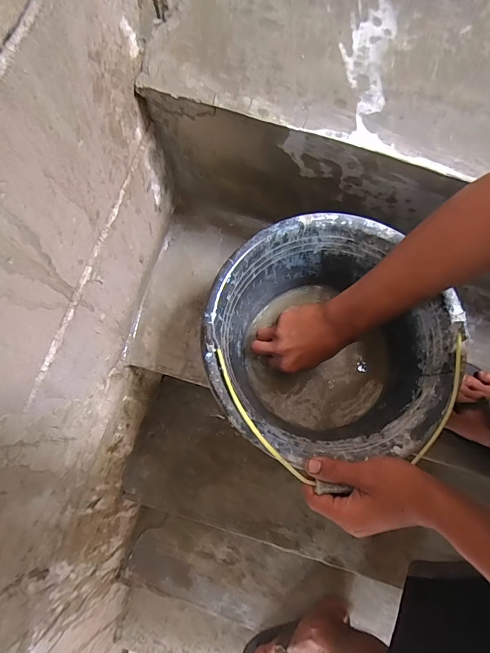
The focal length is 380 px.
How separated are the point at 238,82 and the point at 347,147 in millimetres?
146

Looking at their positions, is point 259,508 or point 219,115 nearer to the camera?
point 219,115

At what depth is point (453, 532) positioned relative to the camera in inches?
13.34

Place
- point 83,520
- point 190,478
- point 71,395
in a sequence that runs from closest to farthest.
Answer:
point 71,395 → point 83,520 → point 190,478

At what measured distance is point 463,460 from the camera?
21.79 inches

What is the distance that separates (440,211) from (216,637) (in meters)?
1.354

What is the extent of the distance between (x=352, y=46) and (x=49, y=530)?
0.735 meters

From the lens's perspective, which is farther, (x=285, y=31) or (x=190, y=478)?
(x=190, y=478)

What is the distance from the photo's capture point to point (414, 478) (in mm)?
352

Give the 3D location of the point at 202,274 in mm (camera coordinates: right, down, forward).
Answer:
(-70, -87, 648)

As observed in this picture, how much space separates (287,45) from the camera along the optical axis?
1.511 feet

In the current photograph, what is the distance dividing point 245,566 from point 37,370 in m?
0.847

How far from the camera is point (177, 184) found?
2.097 feet

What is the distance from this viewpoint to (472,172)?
1.343 feet

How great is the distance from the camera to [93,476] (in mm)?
622

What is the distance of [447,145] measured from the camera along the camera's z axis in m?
0.418

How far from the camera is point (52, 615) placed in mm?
616

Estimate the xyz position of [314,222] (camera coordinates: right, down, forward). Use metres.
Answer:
(0.086, -0.127, 0.468)

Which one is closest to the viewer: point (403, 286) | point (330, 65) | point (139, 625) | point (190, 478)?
point (403, 286)

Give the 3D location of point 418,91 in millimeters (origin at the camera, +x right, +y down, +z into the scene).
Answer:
(197, -265, 435)

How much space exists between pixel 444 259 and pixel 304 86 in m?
0.260

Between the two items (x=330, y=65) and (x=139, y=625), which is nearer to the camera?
(x=330, y=65)

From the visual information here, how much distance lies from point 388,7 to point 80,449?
0.697 metres
